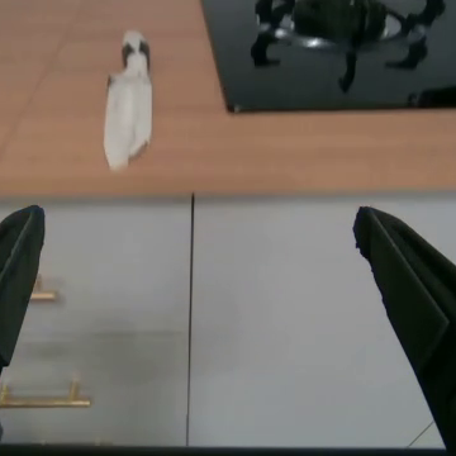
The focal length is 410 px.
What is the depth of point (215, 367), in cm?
57.6
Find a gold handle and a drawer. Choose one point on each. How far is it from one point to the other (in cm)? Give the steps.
Gold handle: pixel (76, 400), depth ≈ 58.8 cm
Drawer: pixel (129, 367), depth ≈ 57.1 cm
Offset across the image ≈ 9.5 cm
Depth offset = 58.8 − 57.1 = 1.7 cm
Distance = √(offset across the image² + depth offset²) = √(9.5² + 1.7²) = 9.7 cm
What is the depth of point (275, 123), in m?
0.339
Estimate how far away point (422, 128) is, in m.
0.334
